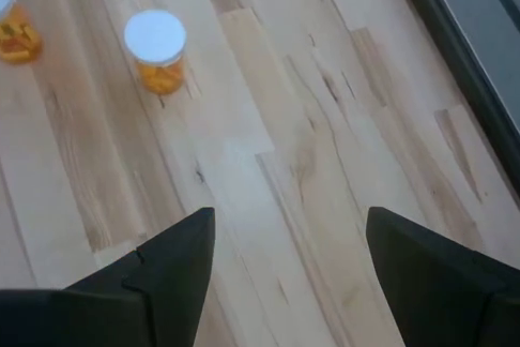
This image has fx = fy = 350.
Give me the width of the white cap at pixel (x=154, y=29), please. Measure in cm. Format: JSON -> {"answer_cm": 4.4}
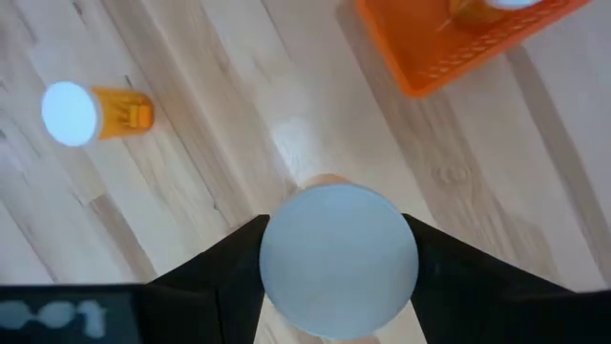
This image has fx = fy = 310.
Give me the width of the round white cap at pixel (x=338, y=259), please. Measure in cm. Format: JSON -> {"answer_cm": 4.4}
